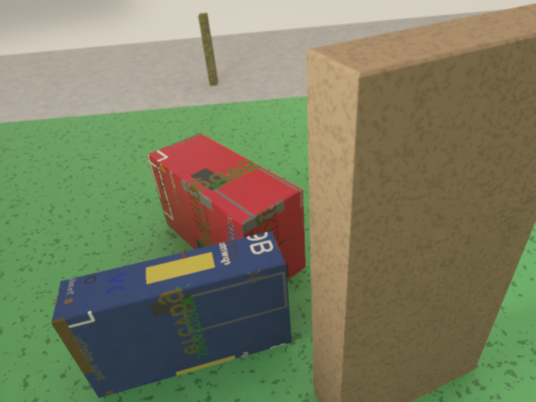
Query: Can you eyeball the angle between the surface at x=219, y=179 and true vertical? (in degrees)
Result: 90
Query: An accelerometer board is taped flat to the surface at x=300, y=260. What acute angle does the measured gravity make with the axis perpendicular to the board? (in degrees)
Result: 90
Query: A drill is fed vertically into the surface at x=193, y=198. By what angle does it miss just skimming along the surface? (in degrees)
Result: 0
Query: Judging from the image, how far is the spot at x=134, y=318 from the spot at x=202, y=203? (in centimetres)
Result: 8
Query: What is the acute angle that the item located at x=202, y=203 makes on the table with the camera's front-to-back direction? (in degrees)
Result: 37
